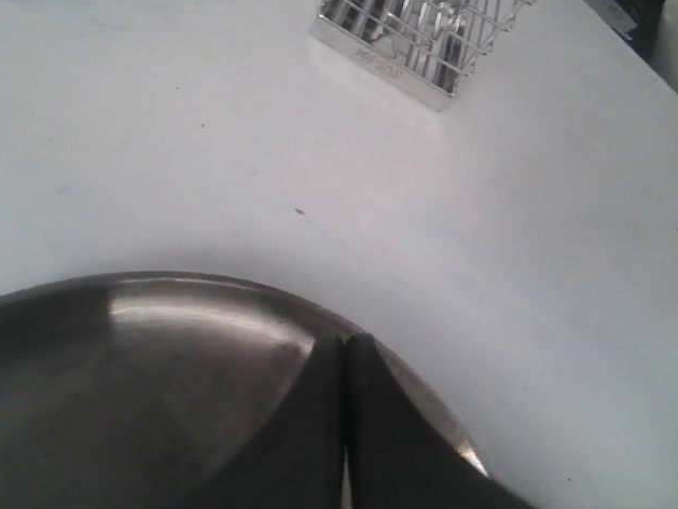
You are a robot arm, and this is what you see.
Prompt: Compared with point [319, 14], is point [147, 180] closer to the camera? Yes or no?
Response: yes

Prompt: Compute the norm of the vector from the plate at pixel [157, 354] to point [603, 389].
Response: 22.8 centimetres

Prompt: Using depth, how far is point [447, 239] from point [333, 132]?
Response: 8.8 centimetres

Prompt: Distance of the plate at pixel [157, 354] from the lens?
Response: 19.6 centimetres

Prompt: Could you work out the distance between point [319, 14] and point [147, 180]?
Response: 15.9 centimetres

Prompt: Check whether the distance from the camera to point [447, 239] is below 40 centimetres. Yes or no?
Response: yes

